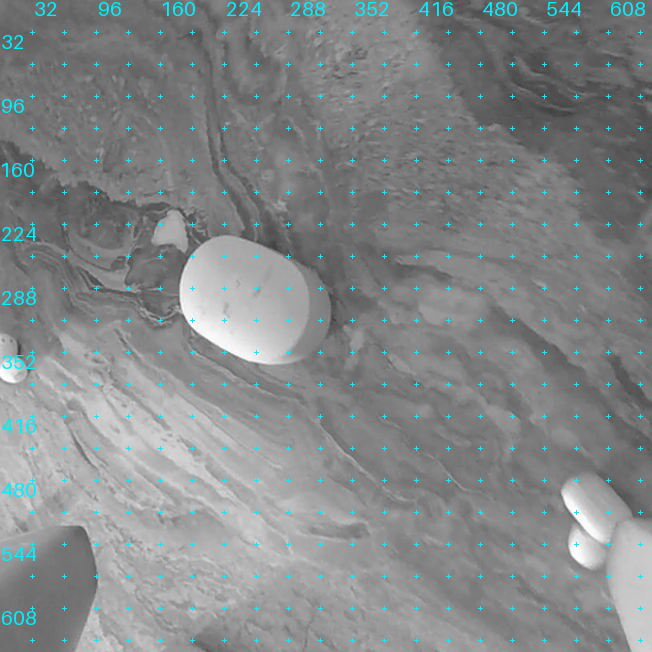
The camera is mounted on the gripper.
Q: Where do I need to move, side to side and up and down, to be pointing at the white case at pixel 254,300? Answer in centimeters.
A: Left 3.2cm and up 0.1cm
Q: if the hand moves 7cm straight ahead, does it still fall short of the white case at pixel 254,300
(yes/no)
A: Yes
